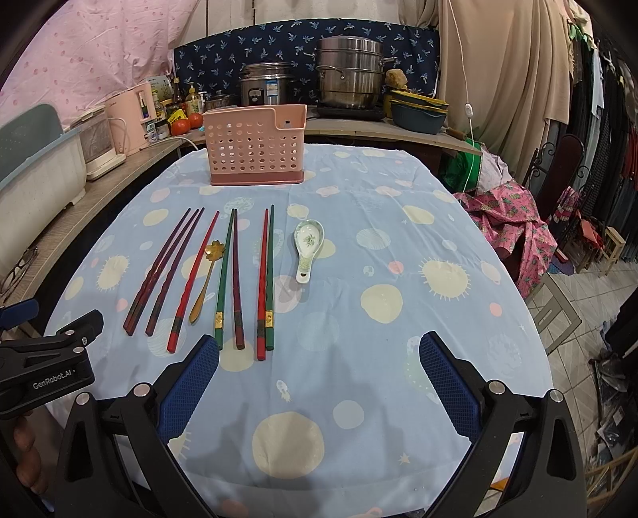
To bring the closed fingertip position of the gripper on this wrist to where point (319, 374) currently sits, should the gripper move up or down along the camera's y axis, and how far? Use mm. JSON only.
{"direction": "down", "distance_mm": 52}

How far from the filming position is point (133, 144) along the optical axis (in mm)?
579

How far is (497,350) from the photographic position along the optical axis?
202mm

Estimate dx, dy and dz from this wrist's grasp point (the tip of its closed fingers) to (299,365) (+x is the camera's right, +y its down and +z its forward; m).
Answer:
(-0.019, 0.046, 0.068)

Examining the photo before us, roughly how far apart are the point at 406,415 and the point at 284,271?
0.638 feet

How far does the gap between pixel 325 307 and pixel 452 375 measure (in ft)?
0.564

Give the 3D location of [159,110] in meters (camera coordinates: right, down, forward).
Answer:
(-0.737, -0.716, 0.775)

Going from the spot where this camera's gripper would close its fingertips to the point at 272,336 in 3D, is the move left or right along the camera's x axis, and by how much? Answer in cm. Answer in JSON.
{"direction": "left", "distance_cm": 4.4}

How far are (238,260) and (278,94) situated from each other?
933 millimetres

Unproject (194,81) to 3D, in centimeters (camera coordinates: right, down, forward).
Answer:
(-71.6, -105.8, 96.8)

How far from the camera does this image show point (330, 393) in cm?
18.0

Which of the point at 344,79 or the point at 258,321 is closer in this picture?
the point at 258,321

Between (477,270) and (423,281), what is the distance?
9.5 centimetres

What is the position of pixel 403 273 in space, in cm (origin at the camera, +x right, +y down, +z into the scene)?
(9.7, 0.6, 27.9)

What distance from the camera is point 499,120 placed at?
89.3 centimetres

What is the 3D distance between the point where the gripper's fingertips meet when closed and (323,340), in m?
0.093

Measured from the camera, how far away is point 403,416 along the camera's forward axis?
16.3cm

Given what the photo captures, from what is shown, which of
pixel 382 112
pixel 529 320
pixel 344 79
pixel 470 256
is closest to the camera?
pixel 529 320

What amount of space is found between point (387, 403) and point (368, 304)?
103 mm

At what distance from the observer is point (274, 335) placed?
8.63 inches

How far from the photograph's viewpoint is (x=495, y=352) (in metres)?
0.200

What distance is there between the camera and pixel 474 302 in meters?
0.248

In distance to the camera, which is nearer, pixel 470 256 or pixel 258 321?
pixel 258 321

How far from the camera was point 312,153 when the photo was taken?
1.880 feet

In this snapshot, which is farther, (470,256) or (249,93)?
(249,93)

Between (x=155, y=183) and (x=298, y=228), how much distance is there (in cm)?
40.8

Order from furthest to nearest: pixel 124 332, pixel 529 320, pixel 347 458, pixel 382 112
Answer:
pixel 382 112
pixel 529 320
pixel 124 332
pixel 347 458
